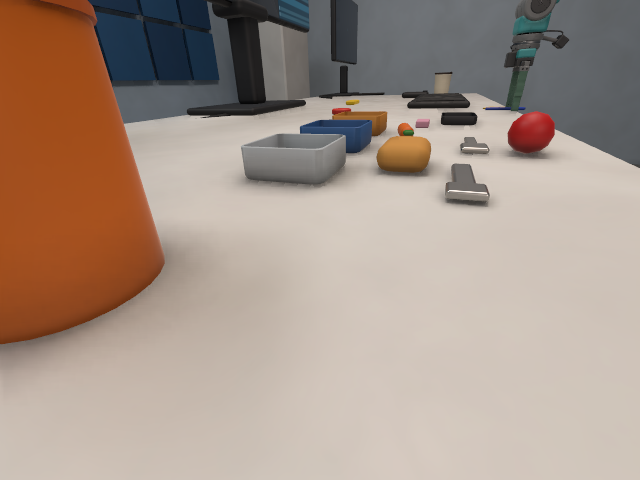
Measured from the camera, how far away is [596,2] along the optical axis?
259.4cm

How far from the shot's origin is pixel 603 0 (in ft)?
8.451

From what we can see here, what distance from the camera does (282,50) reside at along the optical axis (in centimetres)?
248.0

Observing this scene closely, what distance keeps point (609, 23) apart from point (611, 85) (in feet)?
1.683

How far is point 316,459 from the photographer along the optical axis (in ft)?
0.263

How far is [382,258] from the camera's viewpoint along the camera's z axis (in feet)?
0.558

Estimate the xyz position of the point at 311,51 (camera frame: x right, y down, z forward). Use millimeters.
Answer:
(-99, -2193, 3527)

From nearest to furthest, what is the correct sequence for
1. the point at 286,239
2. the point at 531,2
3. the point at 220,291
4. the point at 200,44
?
the point at 220,291
the point at 286,239
the point at 531,2
the point at 200,44

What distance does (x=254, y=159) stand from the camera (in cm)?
30.3

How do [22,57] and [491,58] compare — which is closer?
[22,57]

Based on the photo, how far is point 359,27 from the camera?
10.699ft

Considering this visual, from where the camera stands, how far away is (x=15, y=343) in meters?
0.121

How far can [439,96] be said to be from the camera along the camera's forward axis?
1212 millimetres

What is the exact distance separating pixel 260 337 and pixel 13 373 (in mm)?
87

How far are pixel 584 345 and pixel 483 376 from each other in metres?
0.044

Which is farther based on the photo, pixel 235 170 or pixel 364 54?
pixel 364 54

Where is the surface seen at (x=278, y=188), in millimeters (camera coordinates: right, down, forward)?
(-40, -49, 291)

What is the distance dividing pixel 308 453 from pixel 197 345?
5.9cm

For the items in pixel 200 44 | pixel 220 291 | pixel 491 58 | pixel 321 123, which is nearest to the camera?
pixel 220 291

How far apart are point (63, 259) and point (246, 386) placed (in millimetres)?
88

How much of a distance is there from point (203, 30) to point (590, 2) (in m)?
3.310

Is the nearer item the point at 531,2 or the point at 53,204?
the point at 53,204

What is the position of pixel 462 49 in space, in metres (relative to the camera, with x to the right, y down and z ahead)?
(1.431, -1.913, 3.044)
